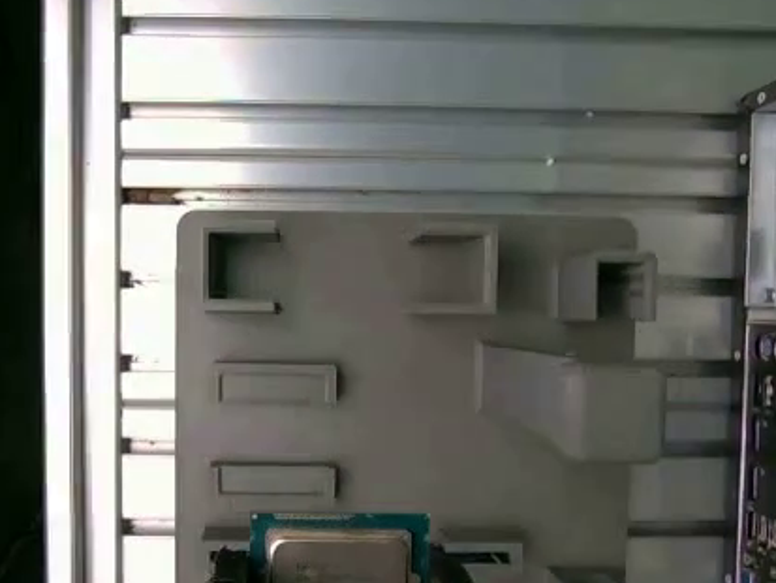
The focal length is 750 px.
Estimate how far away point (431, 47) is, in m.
0.352
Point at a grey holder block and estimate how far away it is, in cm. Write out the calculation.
Position in the image: (600, 412)
Opposite edges: (560, 452), (574, 361)
Apparent span = √((574 - 560)² + (452 - 361)²) = 92 px
Real span ≈ 2.8 cm
Depth = focal length · real span / apparent span = 750 · 2.8 / 92 = 22.8 cm
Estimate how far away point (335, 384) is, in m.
0.342
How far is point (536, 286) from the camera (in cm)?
35.3
